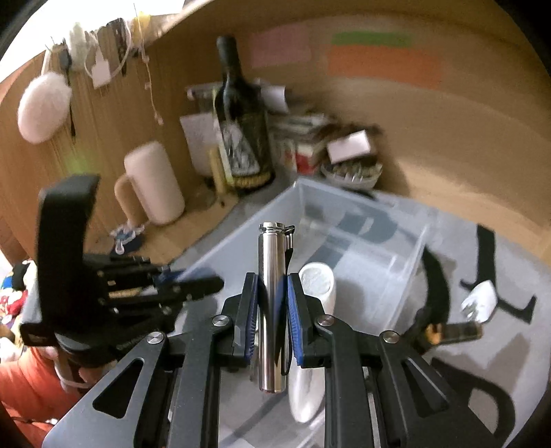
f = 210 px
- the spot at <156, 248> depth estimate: 33.8 cm
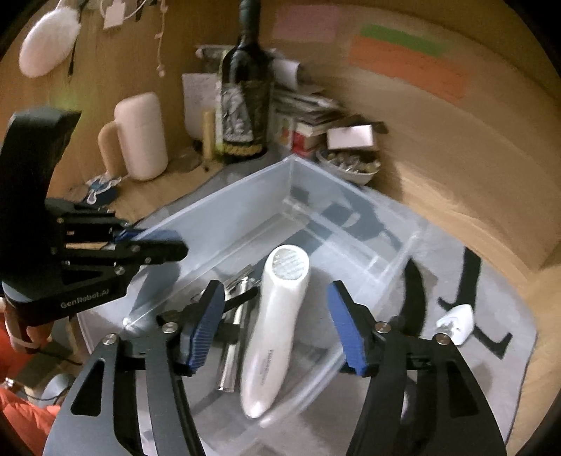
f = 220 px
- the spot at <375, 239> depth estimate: 21.2 cm
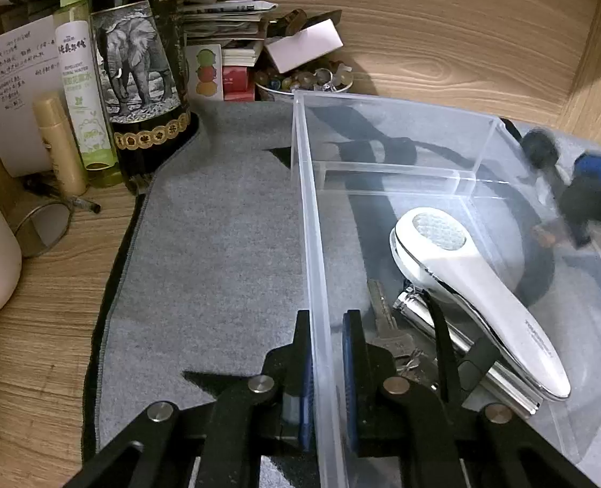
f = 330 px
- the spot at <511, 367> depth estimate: 14.1 cm
